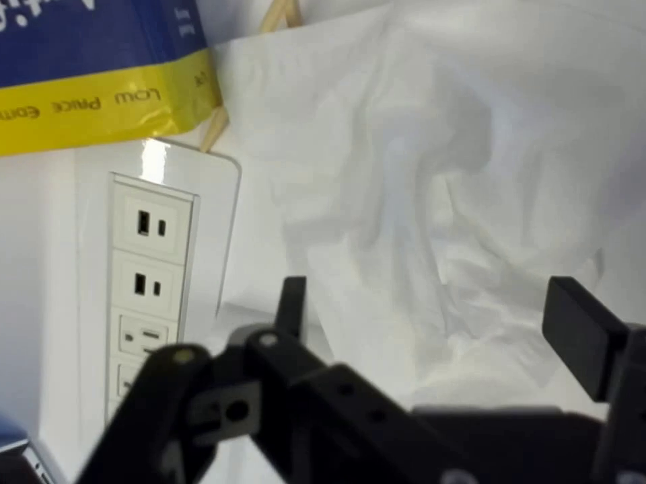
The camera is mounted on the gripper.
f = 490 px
distance from camera to pixel x=427, y=284: 251 mm
pixel x=184, y=25–the power outlet strip seen at x=147, y=282 distance: 144 mm
z offset pixel x=5, y=328 from pixel x=381, y=298: 42 mm
